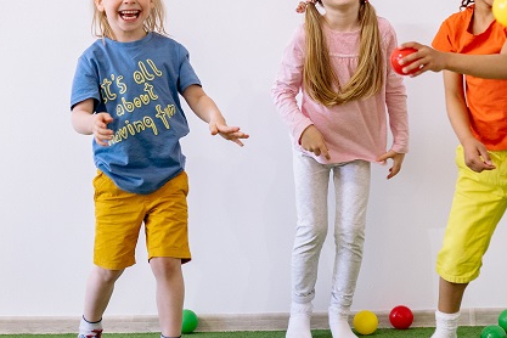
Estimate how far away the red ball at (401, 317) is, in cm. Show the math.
Edges: (388, 317), (414, 317)
True size ≈ 8.2 cm
Apparent size = 414 − 388 = 26 px
Focal length ≈ 900 px
Depth = focal length × true size / apparent size = 900 × 8.2 / 26 = 283.8 cm
